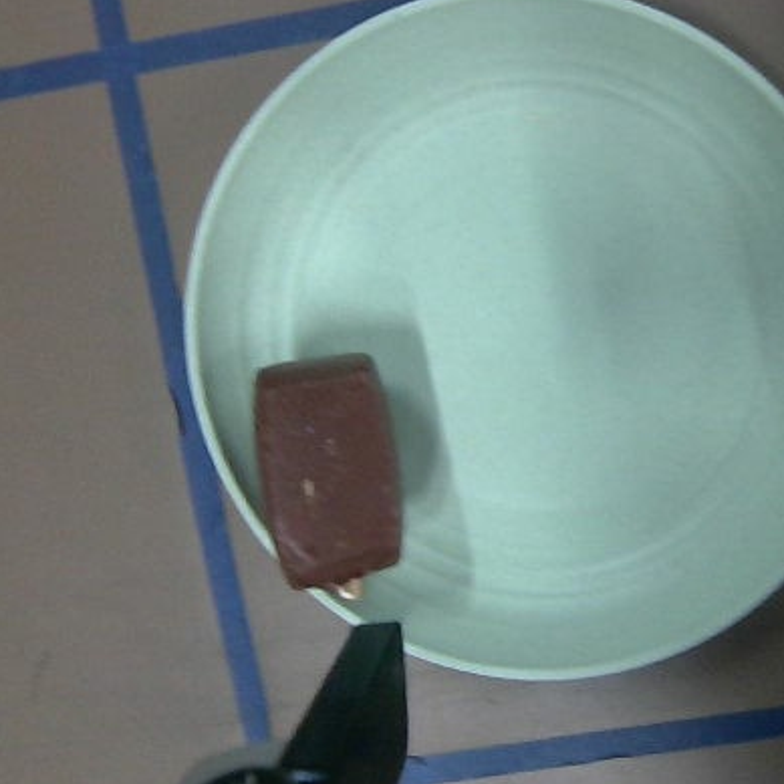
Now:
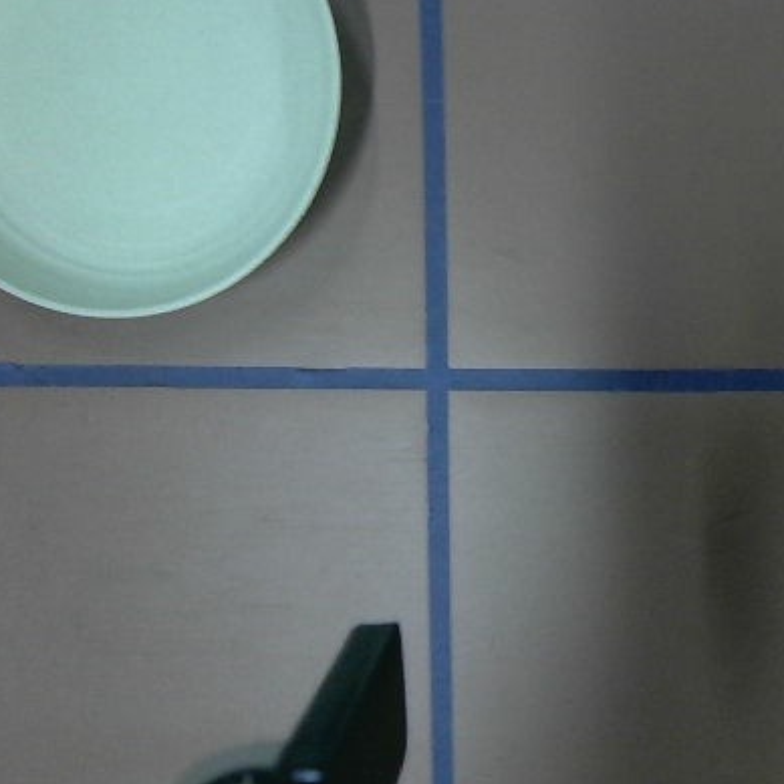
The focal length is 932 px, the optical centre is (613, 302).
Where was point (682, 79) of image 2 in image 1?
out of view
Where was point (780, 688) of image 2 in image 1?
out of view
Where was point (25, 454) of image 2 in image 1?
out of view
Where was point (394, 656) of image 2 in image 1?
on the gripper
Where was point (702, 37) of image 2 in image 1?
out of view
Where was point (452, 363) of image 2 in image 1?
out of view
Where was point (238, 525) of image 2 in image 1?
out of view
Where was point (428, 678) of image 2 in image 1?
out of view
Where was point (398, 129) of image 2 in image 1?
out of view
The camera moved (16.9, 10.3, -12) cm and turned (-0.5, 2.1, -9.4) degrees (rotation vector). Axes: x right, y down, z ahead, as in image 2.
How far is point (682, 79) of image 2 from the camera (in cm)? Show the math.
Match in image 1: out of view, so can't triangulate
Depth ~ 40.5 cm
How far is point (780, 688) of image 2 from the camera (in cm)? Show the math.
Match in image 1: out of view, so can't triangulate
Depth ~ 42.4 cm
